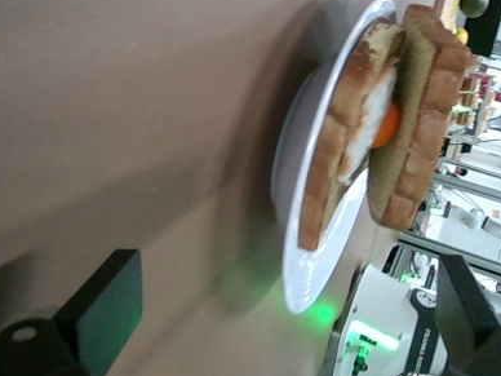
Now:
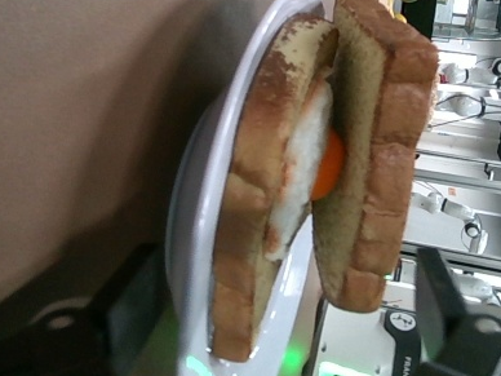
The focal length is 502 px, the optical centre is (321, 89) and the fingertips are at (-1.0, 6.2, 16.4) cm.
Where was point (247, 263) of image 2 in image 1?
[327, 177]
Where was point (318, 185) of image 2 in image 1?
[378, 136]
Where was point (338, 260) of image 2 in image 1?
[386, 190]
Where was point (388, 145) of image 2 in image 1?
[429, 111]
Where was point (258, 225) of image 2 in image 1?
[338, 152]
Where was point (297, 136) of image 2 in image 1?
[371, 97]
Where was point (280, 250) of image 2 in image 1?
[347, 175]
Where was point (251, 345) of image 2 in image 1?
[318, 241]
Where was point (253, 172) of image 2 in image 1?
[341, 114]
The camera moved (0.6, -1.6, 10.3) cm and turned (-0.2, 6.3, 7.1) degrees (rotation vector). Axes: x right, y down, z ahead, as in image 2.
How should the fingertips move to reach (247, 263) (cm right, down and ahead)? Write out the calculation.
Match in image 1: (327, 177)
Lens distortion: small
Corrected for the turn = (327, 177) rotated by (0.2, -6.3, -7.1) degrees = (283, 178)
Shift in y = 178 - 263 = -85 px
Pixels from centre = 178 - 89 = 89 px
Depth = (focal length · move down - pixels from centre · move ahead) / shift = (502 · (-1.6) - 89 · 10.3) / (-85) = (-803.2 - 916.7) / (-85) = -1719.9 / (-85) = 20.2 cm
Right of the camera = (x - centre x) · depth / focal length = (247 - 321) · 20.2 / 502 = -3.0 cm
Down from the camera = (y - centre y) · depth / focal length = (263 - 89) · 20.2 / 502 = 7.0 cm
From the fingertips = (right, down, depth) - fingertips = (-3.0, 7.0, 20.2) - (-1.0, 6.2, 16.4) = (-2.0, 0.8, 3.8) cm
If I closed now, would that point be between the fingertips? no
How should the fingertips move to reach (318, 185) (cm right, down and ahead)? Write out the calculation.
Match in image 1: (378, 136)
Lens distortion: small
Corrected for the turn = (378, 136) rotated by (0.2, -6.3, -7.1) degrees = (328, 130)
Shift in y = 130 - 185 = -55 px
Pixels from centre = 130 - 89 = 41 px
Depth = (focal length · move down - pixels from centre · move ahead) / shift = (502 · (-1.6) - 41 · 10.3) / (-55) = (-803.2 - 422.3) / (-55) = -1225.5 / (-55) = 22.3 cm
Right of the camera = (x - centre x) · depth / focal length = (318 - 321) · 22.3 / 502 = -0.1 cm
Down from the camera = (y - centre y) · depth / focal length = (185 - 89) · 22.3 / 502 = 4.3 cm
From the fingertips = (right, down, depth) - fingertips = (-0.1, 4.3, 22.3) - (-1.0, 6.2, 16.4) = (0.9, -1.9, 5.9) cm
If I closed now, would that point be between the fingertips? no
